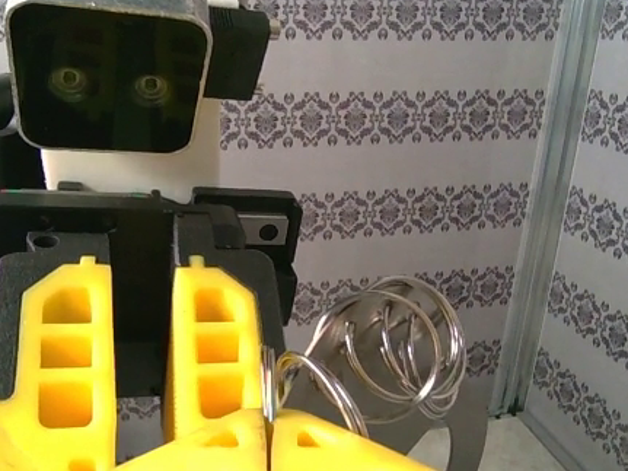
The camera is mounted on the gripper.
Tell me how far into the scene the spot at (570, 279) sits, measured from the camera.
86.8 centimeters.
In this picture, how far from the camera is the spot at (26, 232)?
14.7 centimeters.
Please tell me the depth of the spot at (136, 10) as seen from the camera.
11.8 centimeters.
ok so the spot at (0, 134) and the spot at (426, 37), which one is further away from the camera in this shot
The spot at (426, 37).
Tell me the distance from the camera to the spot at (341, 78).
73.0 centimeters.
